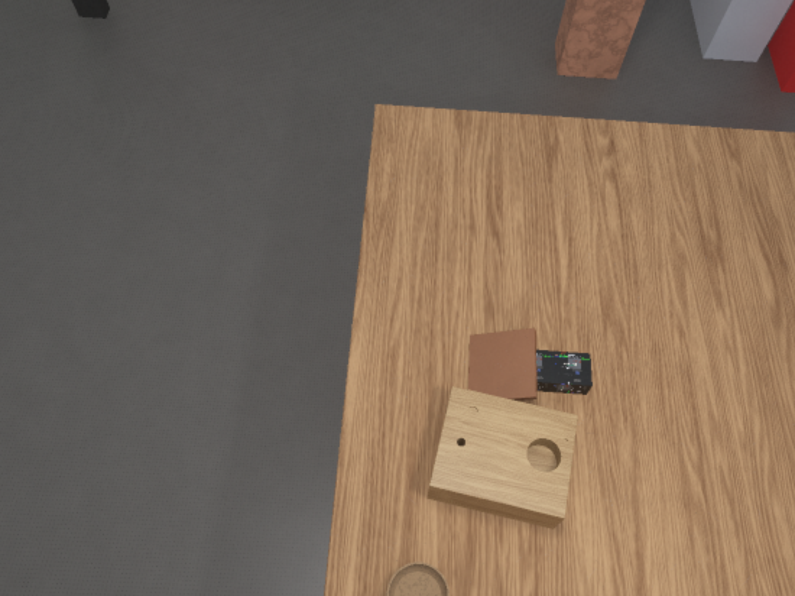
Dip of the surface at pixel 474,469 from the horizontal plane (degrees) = 0
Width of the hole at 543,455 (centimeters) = 4.5
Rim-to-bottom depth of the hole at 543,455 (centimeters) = 2.9
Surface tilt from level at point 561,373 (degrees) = 0
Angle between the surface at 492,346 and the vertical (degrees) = 67
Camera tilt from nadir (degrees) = 30
